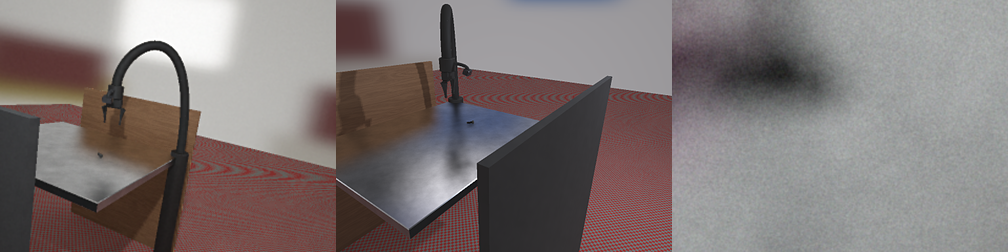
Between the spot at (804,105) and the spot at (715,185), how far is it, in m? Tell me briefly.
That's roughly 0.056 metres.
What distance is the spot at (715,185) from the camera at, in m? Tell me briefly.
Roughly 0.236 metres.
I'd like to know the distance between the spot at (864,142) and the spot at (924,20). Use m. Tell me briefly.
The distance is about 0.057 metres.
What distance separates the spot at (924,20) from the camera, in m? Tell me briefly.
That's 0.227 metres.
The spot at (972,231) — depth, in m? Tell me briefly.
Maybe 0.258 metres.
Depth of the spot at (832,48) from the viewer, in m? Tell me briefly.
Roughly 0.225 metres.
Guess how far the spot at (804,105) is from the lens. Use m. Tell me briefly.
0.231 metres or so.
